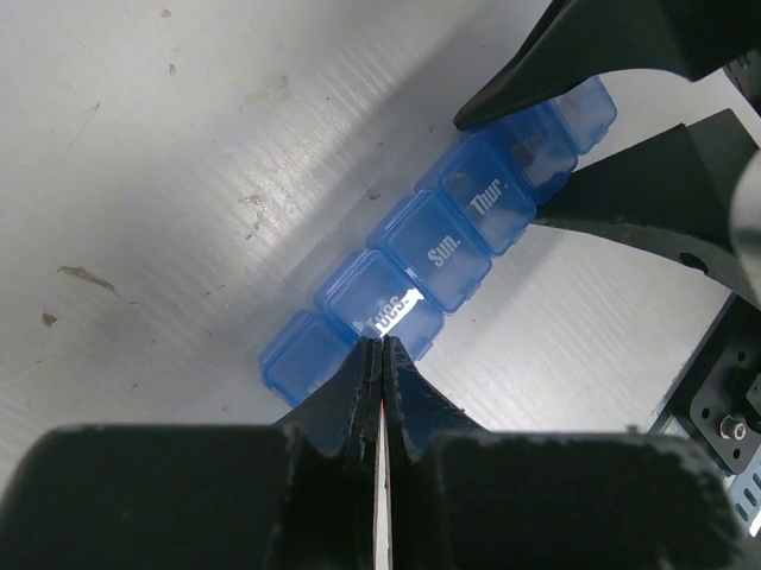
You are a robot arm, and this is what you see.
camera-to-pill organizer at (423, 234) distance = 16cm
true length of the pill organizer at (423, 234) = 4cm
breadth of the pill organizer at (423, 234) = 3cm
